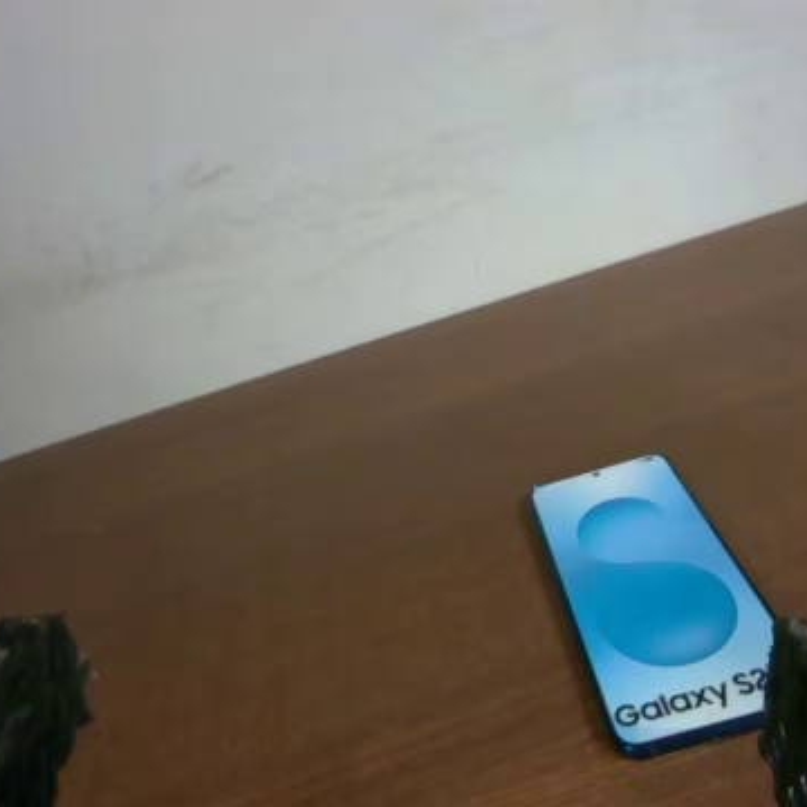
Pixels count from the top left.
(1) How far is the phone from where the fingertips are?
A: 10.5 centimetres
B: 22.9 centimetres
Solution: B
